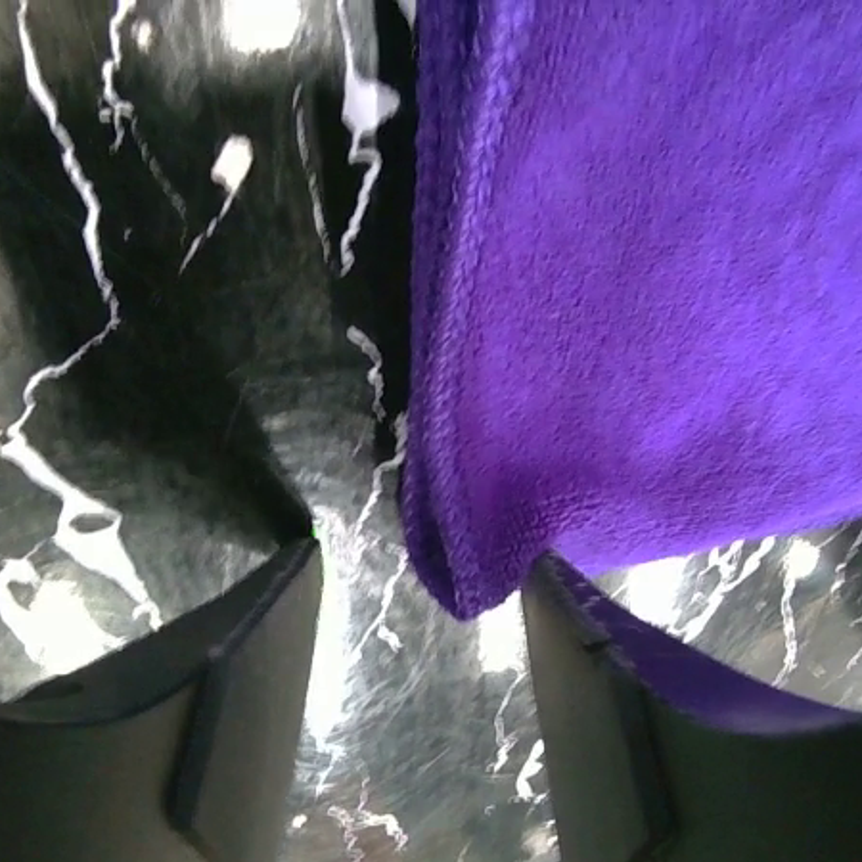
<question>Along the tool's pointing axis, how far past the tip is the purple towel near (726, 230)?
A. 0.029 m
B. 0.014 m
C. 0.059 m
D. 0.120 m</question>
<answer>A</answer>
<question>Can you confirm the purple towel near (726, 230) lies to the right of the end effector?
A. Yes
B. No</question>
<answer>A</answer>
